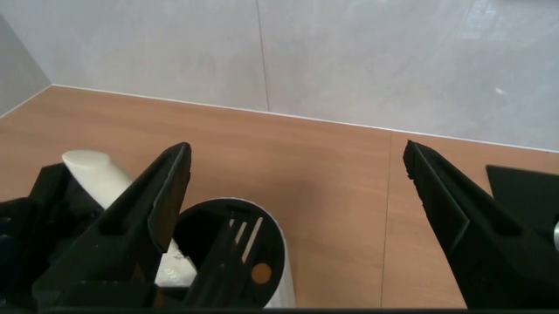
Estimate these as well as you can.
(1) Which of the surface at column 86, row 269 and the surface at column 457, row 79 is at the greater distance from the camera?
Solution: surface at column 457, row 79
(2) Which of the surface at column 533, row 70 and the surface at column 87, row 143 is at the greater distance from the camera?
Solution: surface at column 87, row 143
(3) Which of the surface at column 153, row 90 and the surface at column 51, row 291 is at the greater distance from the camera?
Solution: surface at column 153, row 90
(4) What's the depth to the surface at column 162, row 27, in centimetres? Just the number.
Solution: 69.2
(5) distance from the surface at column 162, row 27 to the surface at column 457, row 79, in centimetres? Just the number.
Solution: 66.4
(6) How far does the surface at column 86, row 269 sit from the surface at column 87, row 143, in centimetres? Just the number.
Solution: 88.2
